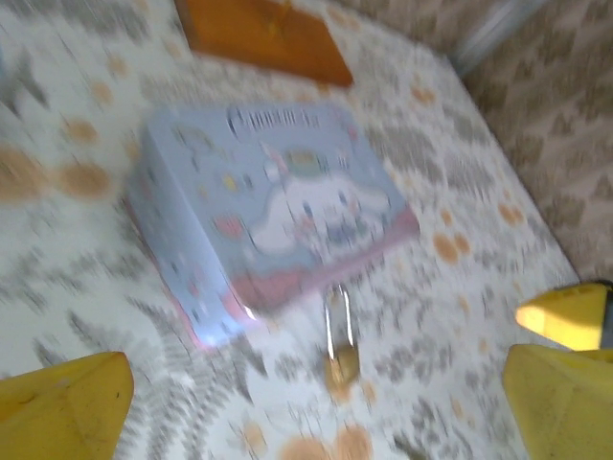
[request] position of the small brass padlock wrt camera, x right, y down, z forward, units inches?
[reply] (0.9, 3.6, 10.0)
